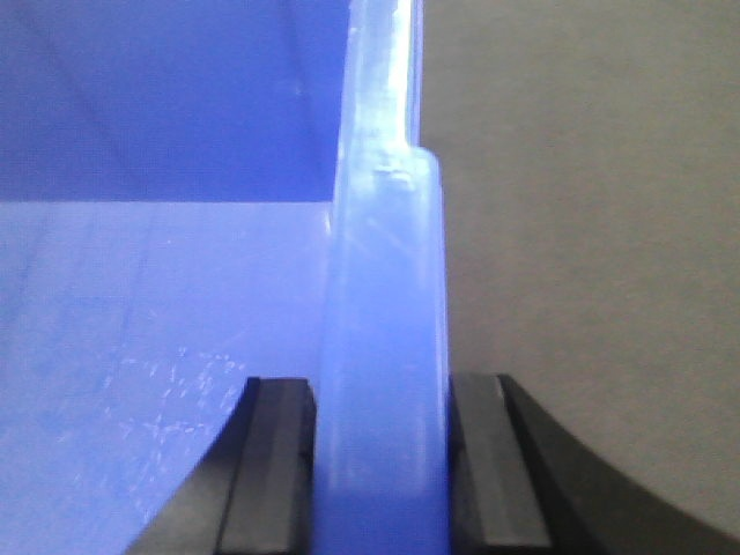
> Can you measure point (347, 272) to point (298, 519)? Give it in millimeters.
roughly 45 mm
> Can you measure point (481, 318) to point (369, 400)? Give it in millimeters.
roughly 395 mm
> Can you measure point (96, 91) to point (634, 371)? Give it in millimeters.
roughly 412 mm
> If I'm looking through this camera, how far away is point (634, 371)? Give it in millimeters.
roughly 447 mm
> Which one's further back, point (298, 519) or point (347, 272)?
point (347, 272)
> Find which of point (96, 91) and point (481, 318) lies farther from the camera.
point (481, 318)
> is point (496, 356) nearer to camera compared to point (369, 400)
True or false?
false
